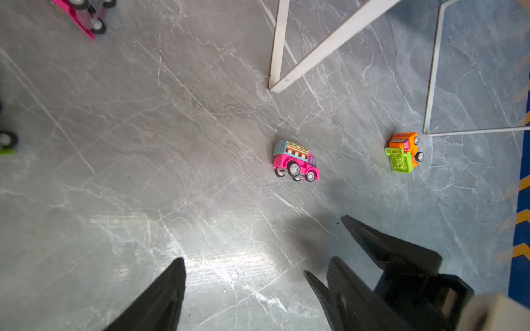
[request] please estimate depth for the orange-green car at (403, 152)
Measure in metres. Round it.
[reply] about 0.26 m
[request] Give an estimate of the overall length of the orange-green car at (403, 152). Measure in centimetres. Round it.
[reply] about 5 cm
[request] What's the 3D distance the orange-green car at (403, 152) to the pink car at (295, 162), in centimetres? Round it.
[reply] about 18 cm
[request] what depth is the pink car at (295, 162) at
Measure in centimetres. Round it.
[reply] about 19 cm
